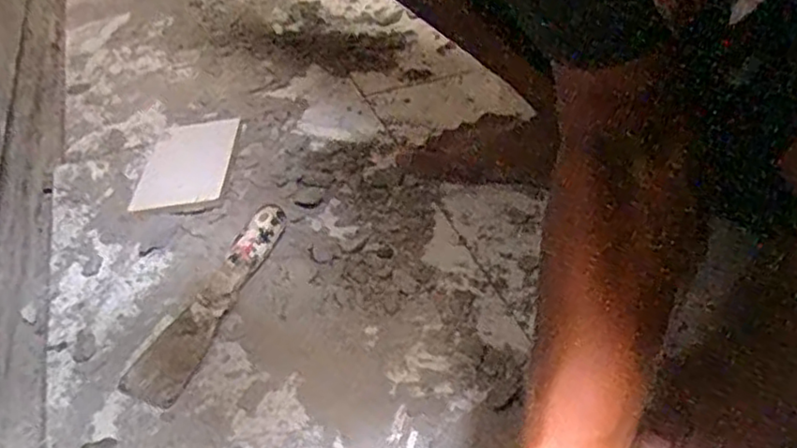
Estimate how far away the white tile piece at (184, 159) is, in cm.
68.2
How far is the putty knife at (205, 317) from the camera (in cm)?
52.7
